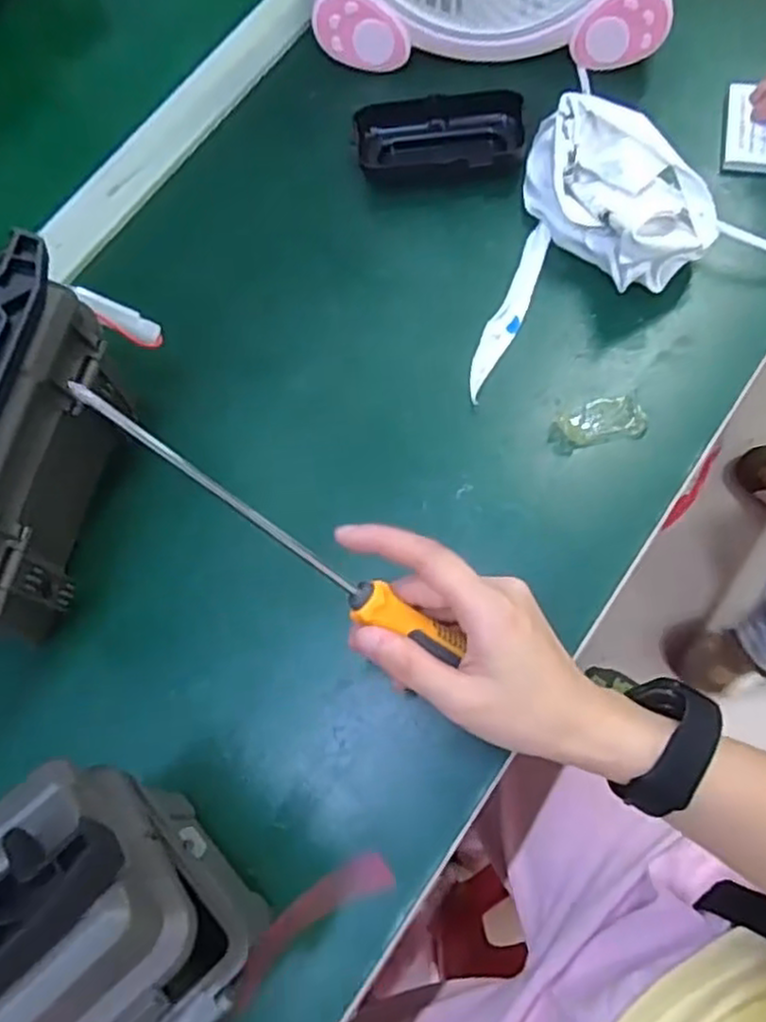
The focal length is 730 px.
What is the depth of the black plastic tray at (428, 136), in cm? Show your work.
Endpoints: (356, 144), (525, 131)
Real span ~ 11.1 cm
Span in the image = sqrt((525 - 356)**2 + (144 - 131)**2) = 169 px
Distance from the camera = focal length * real span / span in the image = 730 * 11.1 / 169 = 47.9 cm
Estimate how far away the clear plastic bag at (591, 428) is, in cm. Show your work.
Endpoints: (548, 435), (646, 415)
Real span ~ 5.9 cm
Span in the image = sqrt((646 - 548)**2 + (435 - 415)**2) = 100 px
Distance from the camera = focal length * real span / span in the image = 730 * 5.9 / 100 = 43.1 cm
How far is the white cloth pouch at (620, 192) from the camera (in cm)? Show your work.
Endpoints: (548, 116), (694, 262)
Real span ~ 12.4 cm
Span in the image = sqrt((694 - 548)**2 + (262 - 116)**2) = 206 px
Distance from the camera = focal length * real span / span in the image = 730 * 12.4 / 206 = 43.9 cm
